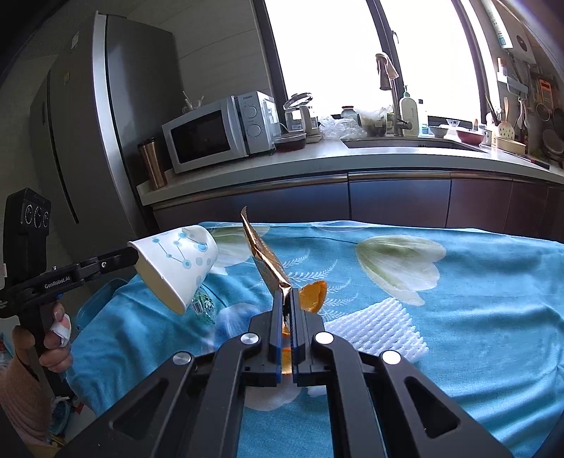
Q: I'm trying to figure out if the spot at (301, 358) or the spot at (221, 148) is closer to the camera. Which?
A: The spot at (301, 358).
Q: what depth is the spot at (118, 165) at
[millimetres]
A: 592 mm.
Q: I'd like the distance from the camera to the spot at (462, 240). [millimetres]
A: 250 mm.
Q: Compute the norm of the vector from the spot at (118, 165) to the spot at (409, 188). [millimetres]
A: 990 mm.
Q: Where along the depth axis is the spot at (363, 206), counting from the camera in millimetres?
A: 596 mm.
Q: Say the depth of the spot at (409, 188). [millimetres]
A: 537 mm.
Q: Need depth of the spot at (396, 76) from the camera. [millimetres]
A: 612 mm.
